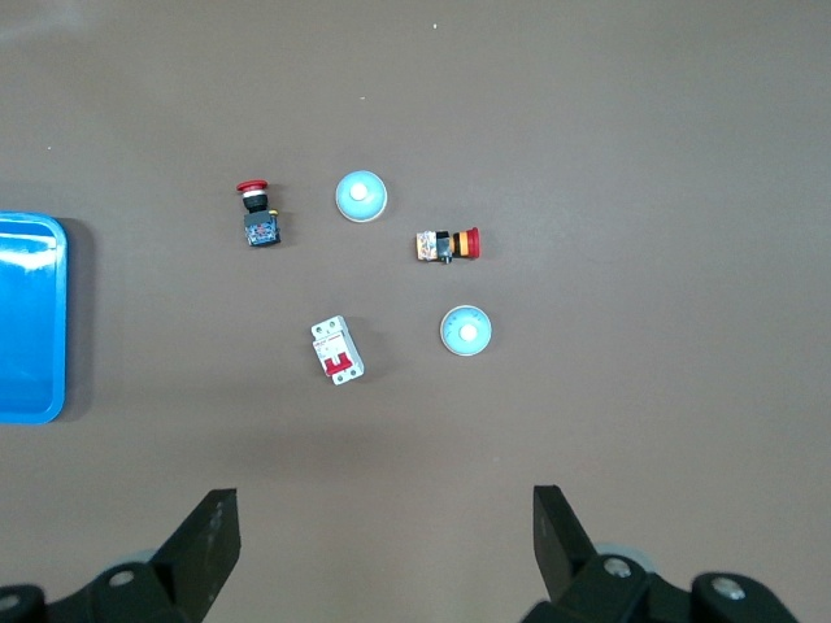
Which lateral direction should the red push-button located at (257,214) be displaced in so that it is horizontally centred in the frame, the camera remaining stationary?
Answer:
right
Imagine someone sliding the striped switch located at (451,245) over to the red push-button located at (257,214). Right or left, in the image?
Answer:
left
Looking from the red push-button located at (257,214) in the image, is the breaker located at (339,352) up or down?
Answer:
down
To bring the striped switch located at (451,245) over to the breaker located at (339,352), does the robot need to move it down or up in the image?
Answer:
down
